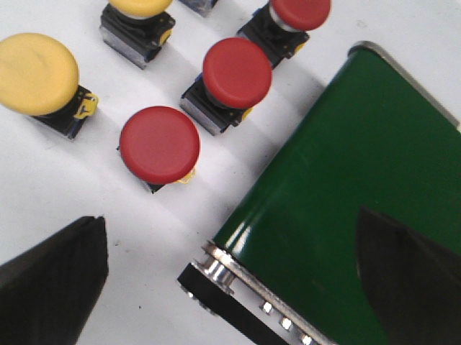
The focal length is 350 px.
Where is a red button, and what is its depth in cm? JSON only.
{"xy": [159, 138], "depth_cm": 17.0}
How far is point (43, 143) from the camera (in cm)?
22.5
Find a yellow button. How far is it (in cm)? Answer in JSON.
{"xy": [39, 70], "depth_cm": 16.0}
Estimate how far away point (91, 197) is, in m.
0.228
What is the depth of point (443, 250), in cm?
8.1
